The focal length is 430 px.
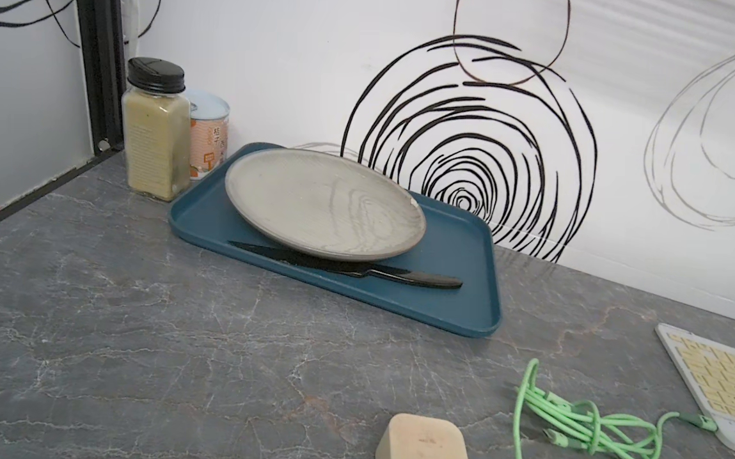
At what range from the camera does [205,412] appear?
241 mm

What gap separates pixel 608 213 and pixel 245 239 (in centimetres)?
43.6

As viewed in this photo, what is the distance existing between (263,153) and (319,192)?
0.073 m

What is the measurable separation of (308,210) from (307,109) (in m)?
0.148

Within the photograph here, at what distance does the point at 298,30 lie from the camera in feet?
1.642

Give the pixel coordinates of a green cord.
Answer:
[589, 427]

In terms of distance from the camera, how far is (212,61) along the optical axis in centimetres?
52.5

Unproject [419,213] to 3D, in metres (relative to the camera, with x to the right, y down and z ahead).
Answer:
(0.056, -0.014, 0.466)

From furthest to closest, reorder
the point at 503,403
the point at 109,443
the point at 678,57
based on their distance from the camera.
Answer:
1. the point at 678,57
2. the point at 503,403
3. the point at 109,443

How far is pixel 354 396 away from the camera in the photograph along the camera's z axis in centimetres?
27.7

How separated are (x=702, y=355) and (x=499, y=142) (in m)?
0.301

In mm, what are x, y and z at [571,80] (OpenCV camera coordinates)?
(224, -151, 484)

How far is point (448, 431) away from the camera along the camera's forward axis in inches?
9.32

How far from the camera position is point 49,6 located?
43.4 centimetres

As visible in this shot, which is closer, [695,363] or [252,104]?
[695,363]

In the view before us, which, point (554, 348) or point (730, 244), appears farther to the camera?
point (730, 244)

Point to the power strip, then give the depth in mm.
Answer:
(419, 440), 228 mm

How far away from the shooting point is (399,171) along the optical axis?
0.545m

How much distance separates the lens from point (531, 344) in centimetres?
37.3
